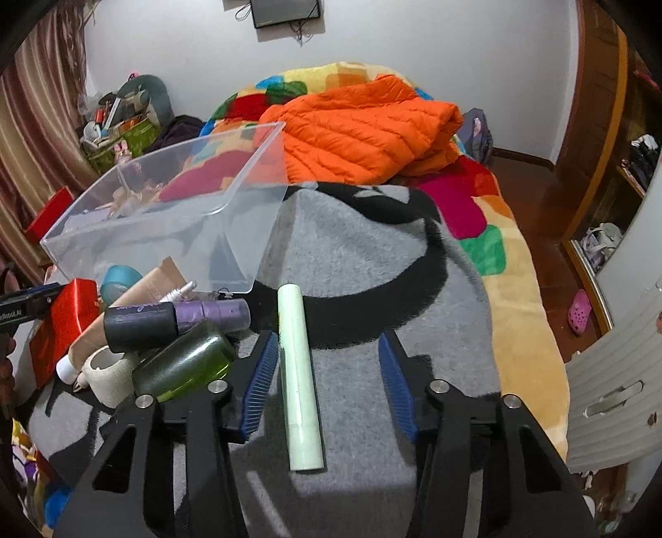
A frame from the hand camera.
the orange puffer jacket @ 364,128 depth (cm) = 40.8
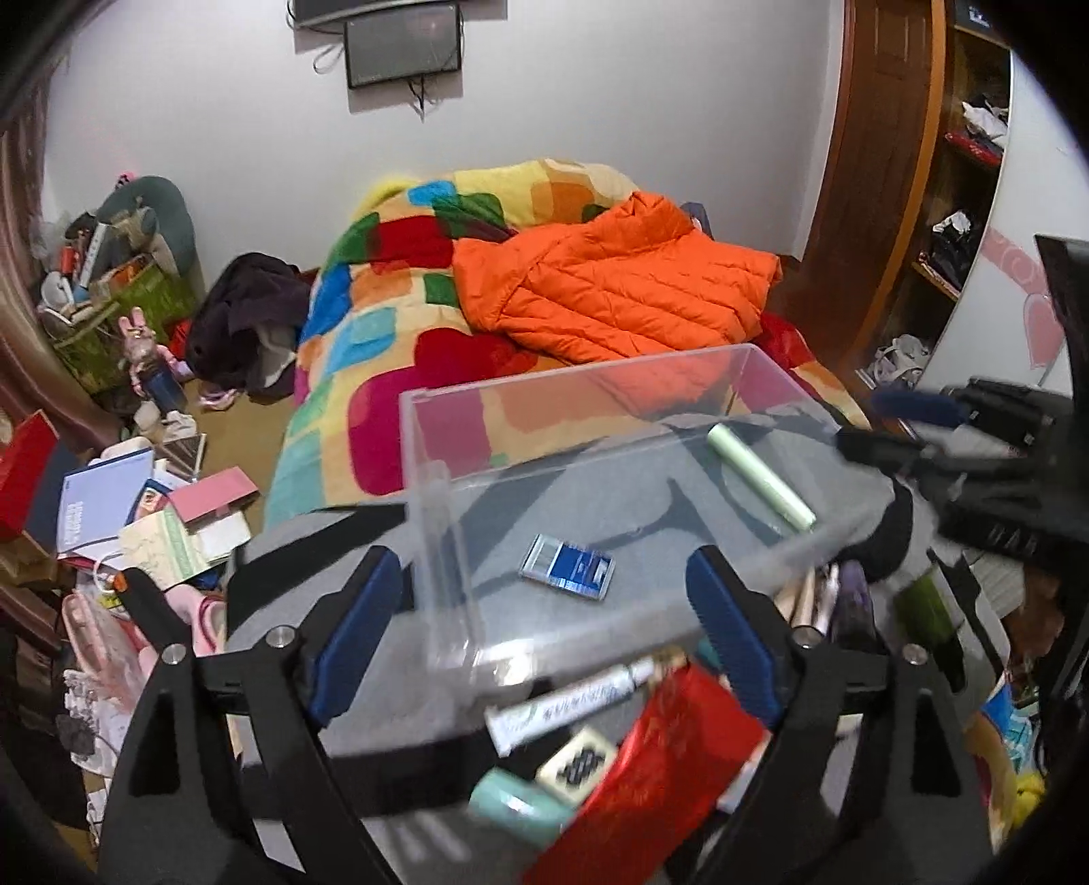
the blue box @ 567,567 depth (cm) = 22.8
